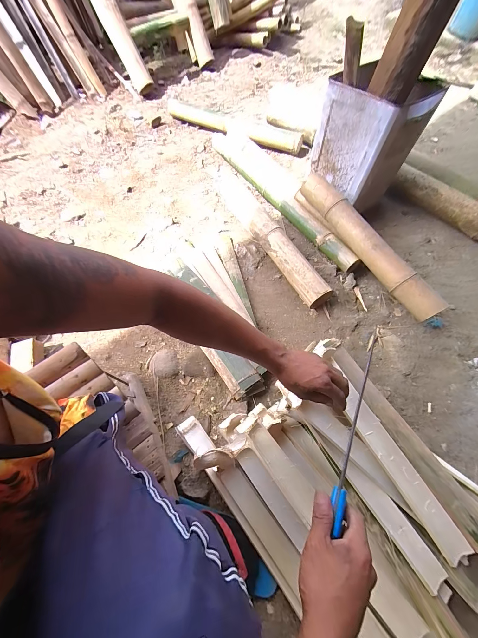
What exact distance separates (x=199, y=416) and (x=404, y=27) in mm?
1148

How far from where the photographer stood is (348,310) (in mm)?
766

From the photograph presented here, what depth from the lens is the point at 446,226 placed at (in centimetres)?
98.4

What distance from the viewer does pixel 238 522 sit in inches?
19.96

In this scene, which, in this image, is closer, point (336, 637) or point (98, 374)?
point (336, 637)

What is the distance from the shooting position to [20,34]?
115.3 centimetres

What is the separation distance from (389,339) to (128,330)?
2.596 ft

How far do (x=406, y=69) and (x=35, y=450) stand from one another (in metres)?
1.147

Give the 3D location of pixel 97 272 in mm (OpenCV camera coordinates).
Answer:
(-124, -40, 212)

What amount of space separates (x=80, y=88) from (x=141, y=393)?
1.799 m

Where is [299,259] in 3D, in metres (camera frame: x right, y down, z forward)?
(0.189, -0.183, 0.766)

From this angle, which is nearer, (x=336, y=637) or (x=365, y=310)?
(x=336, y=637)

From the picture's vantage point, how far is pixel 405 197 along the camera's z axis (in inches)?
40.07

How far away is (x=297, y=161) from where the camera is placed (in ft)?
3.958

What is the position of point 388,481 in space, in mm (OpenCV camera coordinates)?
(312, 342, 497)

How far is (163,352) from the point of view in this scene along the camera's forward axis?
2.288ft

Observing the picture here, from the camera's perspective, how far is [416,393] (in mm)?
651

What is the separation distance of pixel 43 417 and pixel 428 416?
0.809 metres

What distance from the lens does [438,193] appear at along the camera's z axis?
950 millimetres

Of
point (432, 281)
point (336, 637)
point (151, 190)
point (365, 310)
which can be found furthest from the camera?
point (151, 190)

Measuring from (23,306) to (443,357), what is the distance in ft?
3.017

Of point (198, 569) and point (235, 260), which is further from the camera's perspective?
point (235, 260)

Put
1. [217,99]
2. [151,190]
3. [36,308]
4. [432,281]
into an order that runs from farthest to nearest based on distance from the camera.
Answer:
[217,99] > [151,190] > [432,281] > [36,308]
